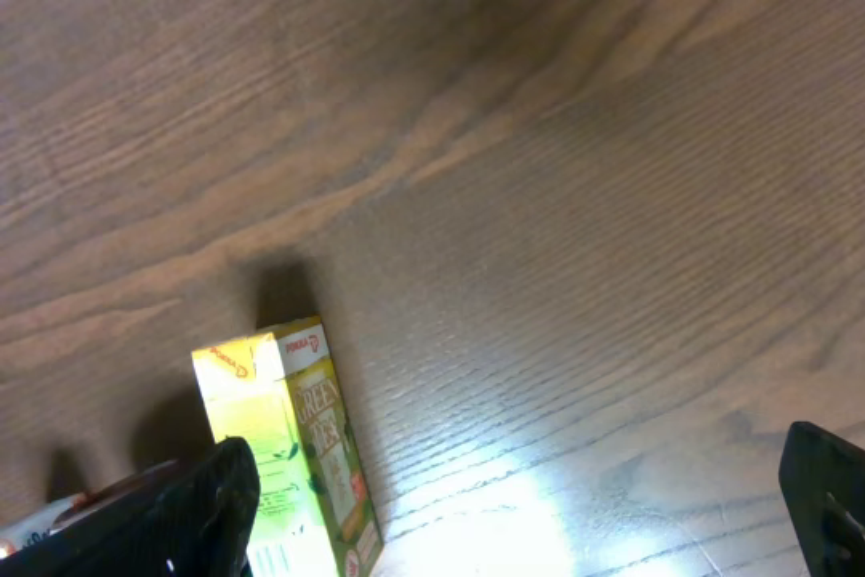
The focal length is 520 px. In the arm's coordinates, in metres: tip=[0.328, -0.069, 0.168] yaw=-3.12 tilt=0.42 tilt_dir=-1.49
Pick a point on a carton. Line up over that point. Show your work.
Carton: pixel (268, 382)
Going straight down, the gripper lands at: (517, 350)
Offset right in the image: about -0.105 m
Offset up in the image: about -0.008 m
Image right, in the arm's axes = (cos(yaw), sin(yaw)) = (cos(-3.12), sin(-3.12)) = (-1.000, -0.022)
Image up, in the arm's axes = (-sin(yaw), cos(yaw)) = (0.022, -1.000)
Move = offset right * image right + offset up * image up = -0.105 * (-1.000, -0.022) + (-0.008) * (0.022, -1.000) = (0.105, 0.010) m
Goal = tip + move = (0.328, -0.069) + (0.105, 0.010) = (0.433, -0.059) m
Length of the move = sqrt(0.105^2 + 0.010^2) = 0.105 m
Lined up to begin with (within 0.02 m)? 0.105 >= 0.02, so no
